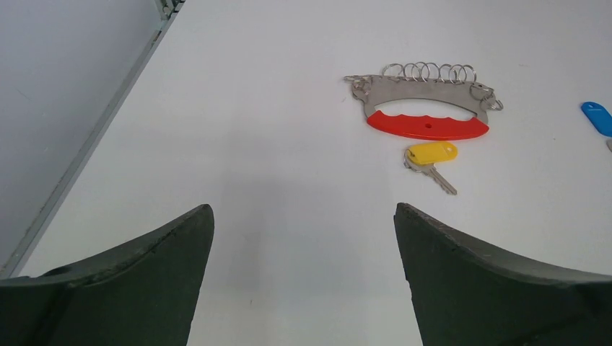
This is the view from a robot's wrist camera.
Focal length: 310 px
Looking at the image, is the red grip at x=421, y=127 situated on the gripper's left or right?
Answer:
Right, I think.
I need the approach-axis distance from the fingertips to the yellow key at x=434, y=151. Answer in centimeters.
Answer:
11.7 cm in the pointing direction.
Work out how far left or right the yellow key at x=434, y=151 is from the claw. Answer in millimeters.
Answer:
About 120 mm to the right.
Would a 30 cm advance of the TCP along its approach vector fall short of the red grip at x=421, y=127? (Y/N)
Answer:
N
